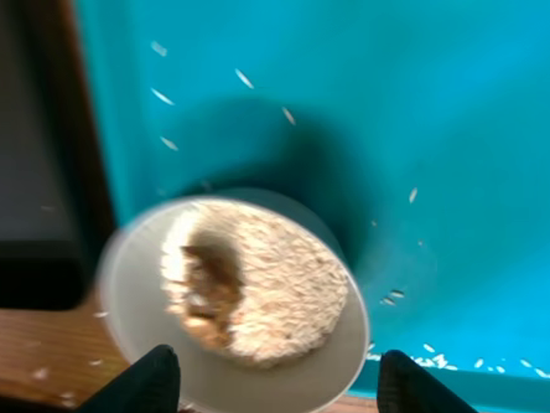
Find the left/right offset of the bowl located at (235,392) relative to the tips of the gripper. left 2.2 centimeters
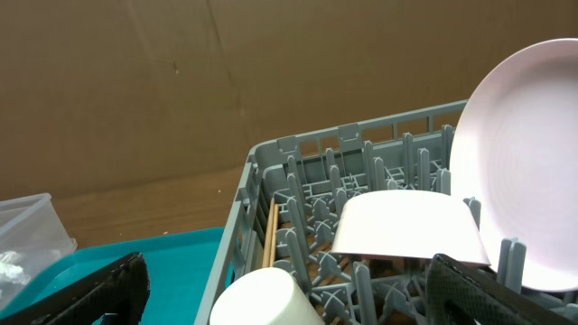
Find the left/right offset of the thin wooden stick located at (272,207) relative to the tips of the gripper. left 2.2 centimeters
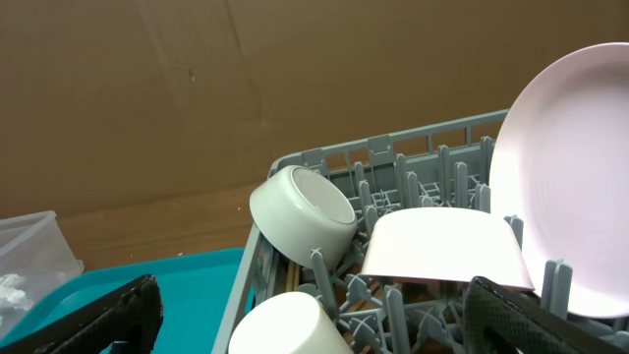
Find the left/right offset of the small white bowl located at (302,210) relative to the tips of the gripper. left 1.0 centimeters
